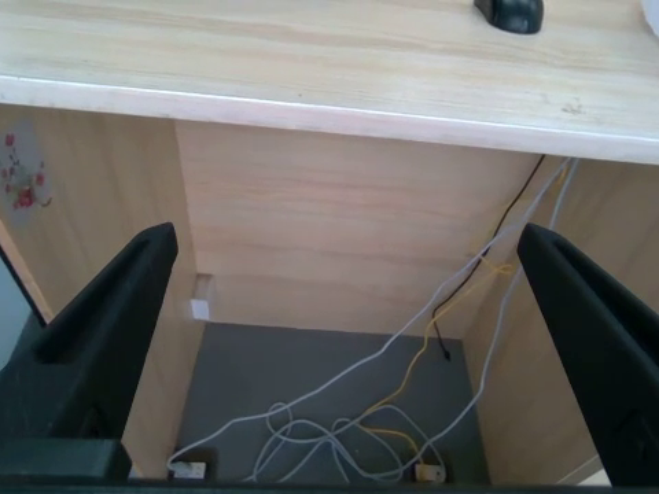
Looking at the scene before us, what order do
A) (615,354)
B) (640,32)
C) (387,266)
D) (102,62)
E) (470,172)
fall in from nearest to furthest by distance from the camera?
(615,354), (102,62), (640,32), (470,172), (387,266)

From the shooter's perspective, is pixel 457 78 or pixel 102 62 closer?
pixel 102 62

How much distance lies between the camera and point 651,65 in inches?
15.54

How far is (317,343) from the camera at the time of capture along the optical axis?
4.158ft

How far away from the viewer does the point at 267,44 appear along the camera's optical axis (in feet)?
1.078

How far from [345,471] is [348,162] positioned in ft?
2.307

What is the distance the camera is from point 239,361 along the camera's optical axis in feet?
3.978

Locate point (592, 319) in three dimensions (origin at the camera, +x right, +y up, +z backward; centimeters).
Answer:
(5.9, -1.6, -10.4)

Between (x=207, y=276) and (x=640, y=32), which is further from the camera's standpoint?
(x=207, y=276)

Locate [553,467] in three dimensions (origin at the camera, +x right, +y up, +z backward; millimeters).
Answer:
(418, -411, -861)

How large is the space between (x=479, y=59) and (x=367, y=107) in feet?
0.464

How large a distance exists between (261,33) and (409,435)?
103.0 cm

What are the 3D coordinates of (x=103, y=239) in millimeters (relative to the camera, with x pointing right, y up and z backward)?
(-275, 9, -554)

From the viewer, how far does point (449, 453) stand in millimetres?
1112

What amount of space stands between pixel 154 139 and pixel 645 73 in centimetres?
64.6

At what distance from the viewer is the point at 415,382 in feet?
3.994

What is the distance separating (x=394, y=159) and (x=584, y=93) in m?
0.577

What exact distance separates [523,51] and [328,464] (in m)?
0.969

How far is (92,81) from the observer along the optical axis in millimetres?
258

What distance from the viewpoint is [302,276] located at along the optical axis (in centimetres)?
113.9

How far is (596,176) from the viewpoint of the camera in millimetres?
806

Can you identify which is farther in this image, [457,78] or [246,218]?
[246,218]

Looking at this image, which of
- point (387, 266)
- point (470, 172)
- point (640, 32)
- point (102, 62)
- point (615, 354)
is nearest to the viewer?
point (615, 354)
